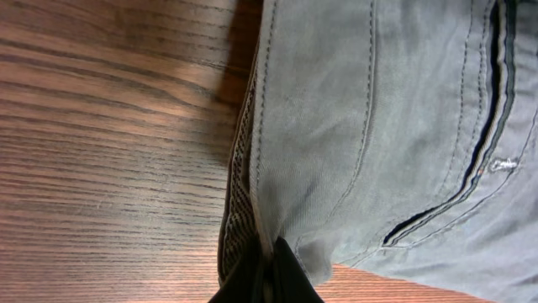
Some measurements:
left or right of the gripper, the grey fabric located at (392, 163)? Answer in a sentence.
Relative to the gripper, the grey fabric located at (392, 163) is on the right.
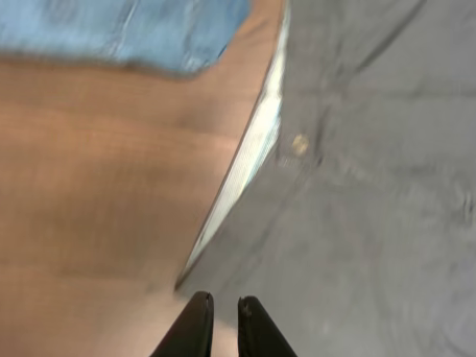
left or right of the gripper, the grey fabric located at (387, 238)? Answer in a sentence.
Relative to the gripper, the grey fabric located at (387, 238) is on the right.
